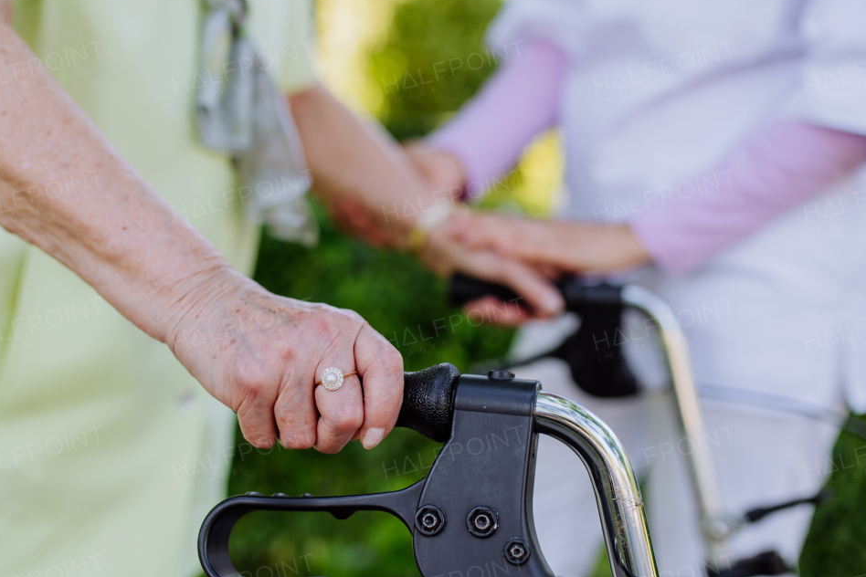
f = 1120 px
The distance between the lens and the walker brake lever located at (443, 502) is 60 cm.
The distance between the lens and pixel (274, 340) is 61 cm.
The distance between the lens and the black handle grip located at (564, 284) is 102 cm.
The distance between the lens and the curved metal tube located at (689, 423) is 92 cm.
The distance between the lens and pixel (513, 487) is 60 cm.
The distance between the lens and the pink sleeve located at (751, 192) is 96 cm.
